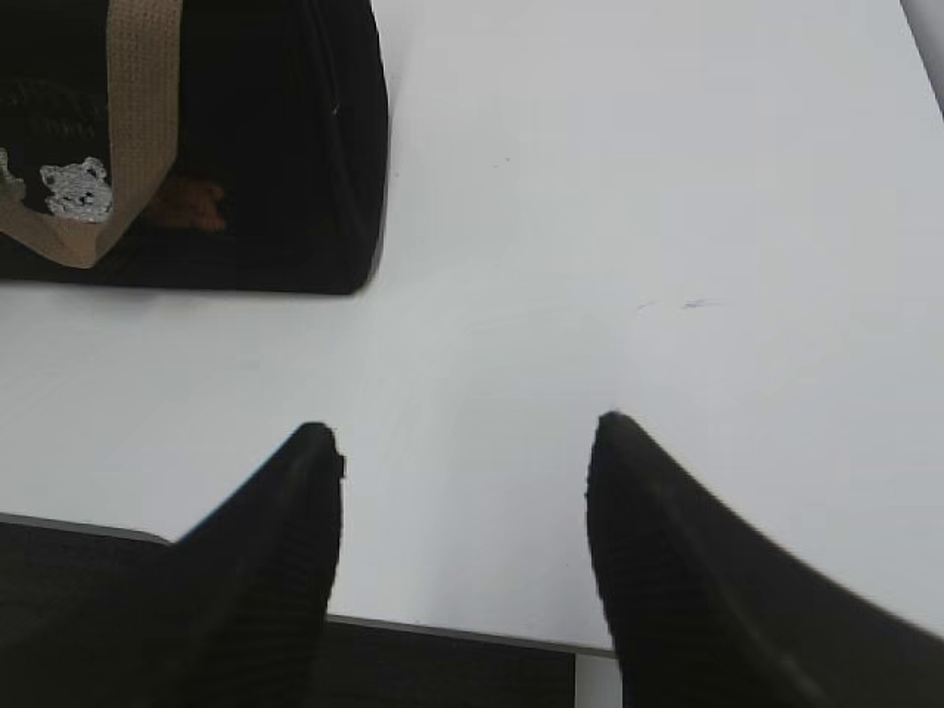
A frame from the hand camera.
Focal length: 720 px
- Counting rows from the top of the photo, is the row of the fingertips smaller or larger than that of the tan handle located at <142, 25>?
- Larger.
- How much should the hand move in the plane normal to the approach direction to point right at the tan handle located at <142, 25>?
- 11.5 cm left, 6.3 cm up.
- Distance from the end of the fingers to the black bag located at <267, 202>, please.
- Roughly 24.9 cm.
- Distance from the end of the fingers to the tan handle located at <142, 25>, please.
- Roughly 23.3 cm.
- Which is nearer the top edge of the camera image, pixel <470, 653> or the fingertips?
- The fingertips.
